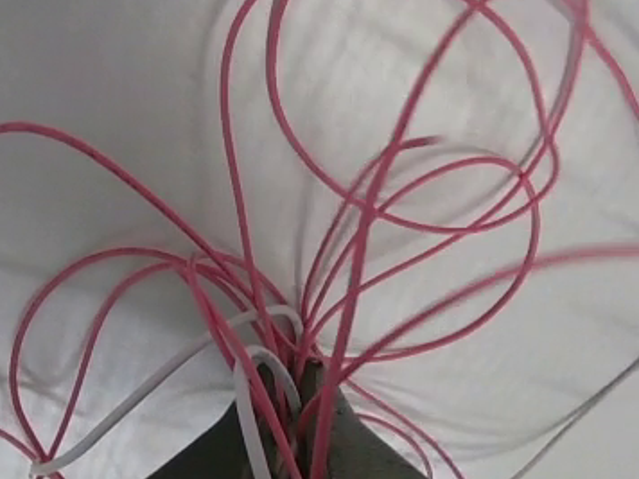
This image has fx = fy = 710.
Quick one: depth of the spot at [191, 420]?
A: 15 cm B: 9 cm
A

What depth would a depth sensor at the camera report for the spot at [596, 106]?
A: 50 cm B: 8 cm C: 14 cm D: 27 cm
C

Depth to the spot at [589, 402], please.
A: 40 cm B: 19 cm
B

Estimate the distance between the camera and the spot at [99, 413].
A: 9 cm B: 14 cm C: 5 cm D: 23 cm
B

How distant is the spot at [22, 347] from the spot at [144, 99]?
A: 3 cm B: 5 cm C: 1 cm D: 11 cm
B

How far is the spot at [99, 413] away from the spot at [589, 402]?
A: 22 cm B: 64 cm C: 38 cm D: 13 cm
D

